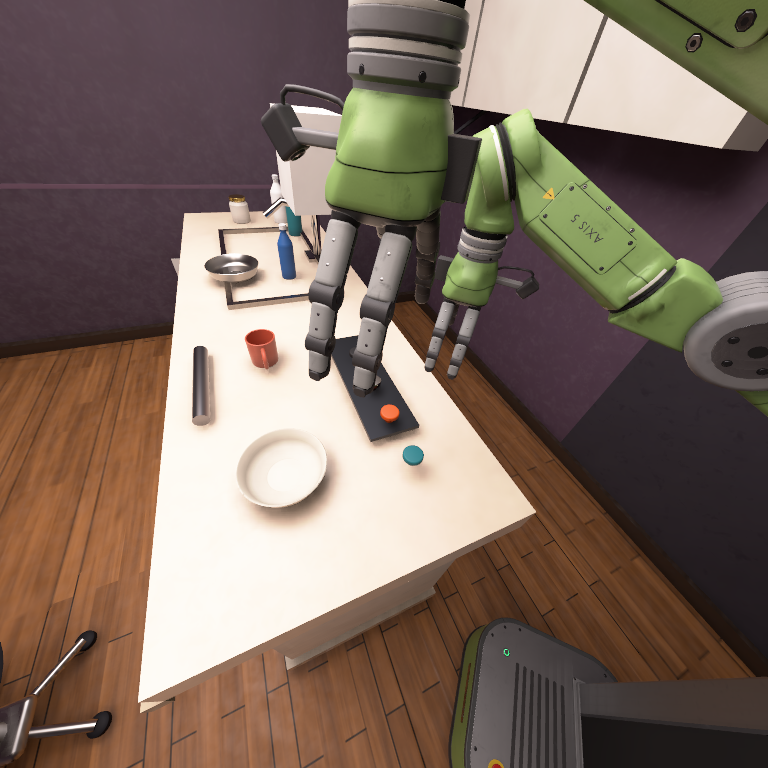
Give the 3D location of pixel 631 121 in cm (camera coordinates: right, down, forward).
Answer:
(74.1, -78.6, 90.4)

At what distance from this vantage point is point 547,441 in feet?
6.054

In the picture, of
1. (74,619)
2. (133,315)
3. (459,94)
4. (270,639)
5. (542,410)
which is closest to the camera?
(270,639)

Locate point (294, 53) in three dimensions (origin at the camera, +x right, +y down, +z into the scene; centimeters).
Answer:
(-47.9, -176.9, 161.6)

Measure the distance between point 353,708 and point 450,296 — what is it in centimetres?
135.8

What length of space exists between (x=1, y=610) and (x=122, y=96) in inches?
89.91

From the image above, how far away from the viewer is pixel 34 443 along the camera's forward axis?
1.581 metres

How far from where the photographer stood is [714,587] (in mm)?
1243

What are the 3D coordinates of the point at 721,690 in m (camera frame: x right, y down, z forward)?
(0.618, 0.562, 0.553)

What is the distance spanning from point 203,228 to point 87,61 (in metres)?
0.839

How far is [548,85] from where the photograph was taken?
1.100 m

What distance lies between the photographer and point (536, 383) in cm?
185.8

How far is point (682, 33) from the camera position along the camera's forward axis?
8.8 centimetres

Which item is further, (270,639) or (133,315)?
(133,315)

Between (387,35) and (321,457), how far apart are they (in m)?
0.589

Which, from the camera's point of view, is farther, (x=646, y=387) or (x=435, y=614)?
(x=646, y=387)

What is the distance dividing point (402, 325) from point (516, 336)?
1.035 m

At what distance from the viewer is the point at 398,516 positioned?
582 mm

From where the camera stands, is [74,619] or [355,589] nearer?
[355,589]

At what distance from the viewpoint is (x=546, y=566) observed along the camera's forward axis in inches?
54.11

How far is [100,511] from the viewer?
4.512 feet

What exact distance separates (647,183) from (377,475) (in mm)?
1500

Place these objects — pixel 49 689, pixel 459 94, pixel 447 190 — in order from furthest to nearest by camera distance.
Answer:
1. pixel 459 94
2. pixel 49 689
3. pixel 447 190
